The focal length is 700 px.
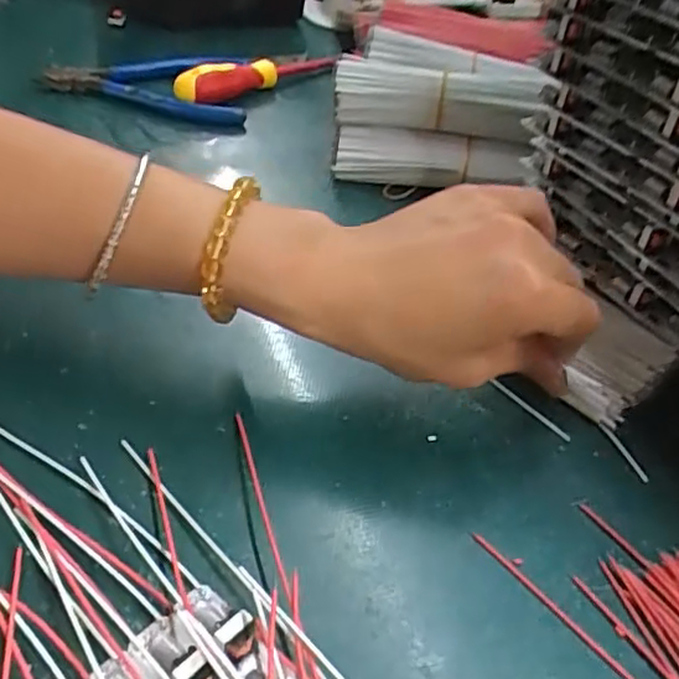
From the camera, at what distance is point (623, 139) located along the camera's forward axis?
30.1 centimetres

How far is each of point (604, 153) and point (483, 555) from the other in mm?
186

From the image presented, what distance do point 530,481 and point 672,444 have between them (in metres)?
0.066

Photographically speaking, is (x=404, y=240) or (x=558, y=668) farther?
(x=404, y=240)

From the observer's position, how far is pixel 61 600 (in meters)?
0.211

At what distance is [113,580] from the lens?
218mm

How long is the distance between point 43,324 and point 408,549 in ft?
0.600

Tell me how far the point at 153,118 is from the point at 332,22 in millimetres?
188

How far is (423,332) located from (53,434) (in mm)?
141

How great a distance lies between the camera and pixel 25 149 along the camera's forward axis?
25.6cm

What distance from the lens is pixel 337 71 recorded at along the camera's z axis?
0.382m

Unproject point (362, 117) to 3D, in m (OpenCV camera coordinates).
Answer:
(0.013, -0.127, 0.399)

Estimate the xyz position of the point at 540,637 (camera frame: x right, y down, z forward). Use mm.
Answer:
(63, 94, 219)

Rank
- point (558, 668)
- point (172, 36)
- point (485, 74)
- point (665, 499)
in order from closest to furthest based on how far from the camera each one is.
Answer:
point (558, 668) < point (665, 499) < point (485, 74) < point (172, 36)

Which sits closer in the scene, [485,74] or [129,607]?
[129,607]

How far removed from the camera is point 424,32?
432mm

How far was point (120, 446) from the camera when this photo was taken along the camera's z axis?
0.848 feet

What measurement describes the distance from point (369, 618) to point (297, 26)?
18.66 inches

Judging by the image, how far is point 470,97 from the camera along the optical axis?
392 mm

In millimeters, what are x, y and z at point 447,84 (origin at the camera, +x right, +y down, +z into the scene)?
(60, -141, 385)

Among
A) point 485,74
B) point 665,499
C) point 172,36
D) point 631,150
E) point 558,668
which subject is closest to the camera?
point 558,668

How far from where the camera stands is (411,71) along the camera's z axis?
398 millimetres

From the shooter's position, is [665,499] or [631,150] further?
[631,150]
